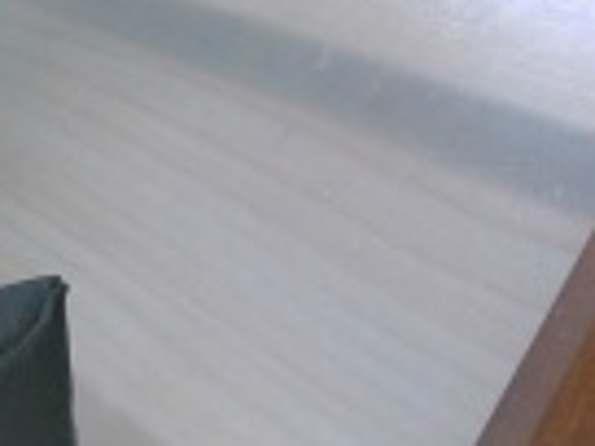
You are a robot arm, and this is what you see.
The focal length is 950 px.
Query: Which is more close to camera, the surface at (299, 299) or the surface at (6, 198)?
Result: The surface at (299, 299)
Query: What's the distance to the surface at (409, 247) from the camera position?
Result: About 19.7cm
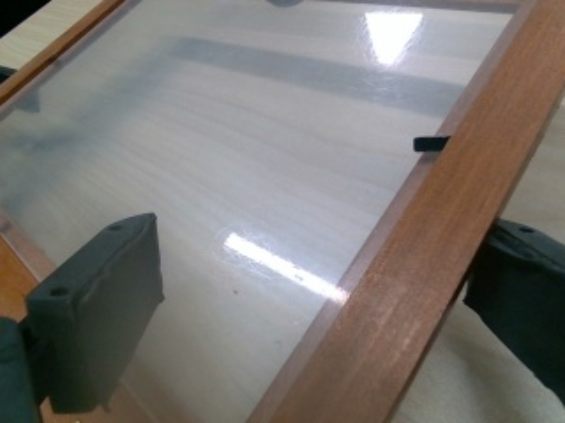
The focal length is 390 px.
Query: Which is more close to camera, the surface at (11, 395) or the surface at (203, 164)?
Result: The surface at (11, 395)
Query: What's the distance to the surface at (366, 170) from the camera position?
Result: About 16.3cm
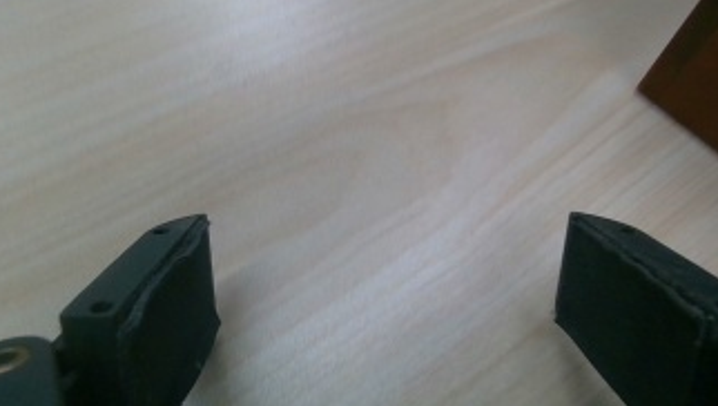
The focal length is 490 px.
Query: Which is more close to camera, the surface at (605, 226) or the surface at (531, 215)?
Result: The surface at (605, 226)
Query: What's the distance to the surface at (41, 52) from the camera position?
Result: About 15.0cm
